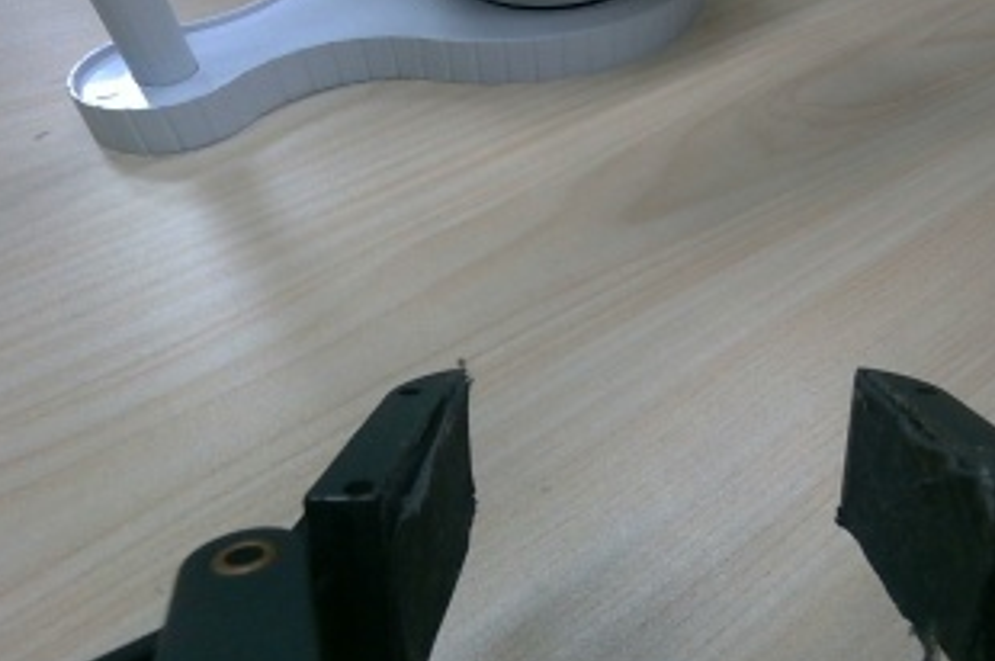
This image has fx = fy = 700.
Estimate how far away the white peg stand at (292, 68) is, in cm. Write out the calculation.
Actual size ≈ 17.8 cm
Edge pixels: (75, 68), (608, 68)
Size in the image = 608 - 75 = 533 px
Depth = focal length · actual size / size in the image = 700 · 17.8 / 533 = 23.4 cm
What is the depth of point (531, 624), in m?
0.127
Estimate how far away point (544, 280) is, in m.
0.185
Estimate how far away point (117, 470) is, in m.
0.147
